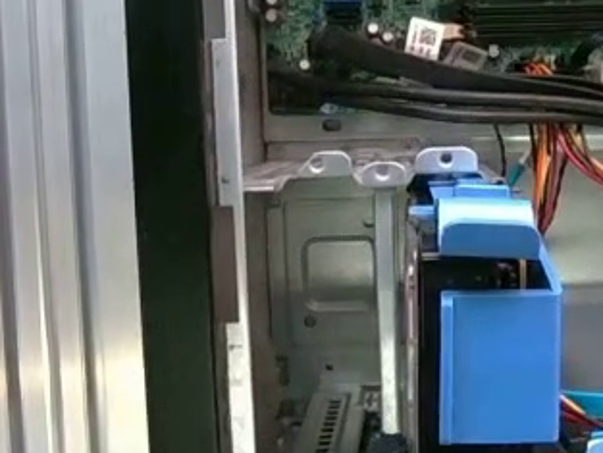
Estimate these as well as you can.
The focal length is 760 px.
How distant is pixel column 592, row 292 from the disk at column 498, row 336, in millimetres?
approx. 266 millimetres
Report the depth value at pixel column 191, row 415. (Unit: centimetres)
approx. 21.2 centimetres
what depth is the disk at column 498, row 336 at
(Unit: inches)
approx. 4.7 inches
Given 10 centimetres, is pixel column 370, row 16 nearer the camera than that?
no
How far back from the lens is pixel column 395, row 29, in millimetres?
approx. 338 millimetres
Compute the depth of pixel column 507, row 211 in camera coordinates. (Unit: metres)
approx. 0.125 metres
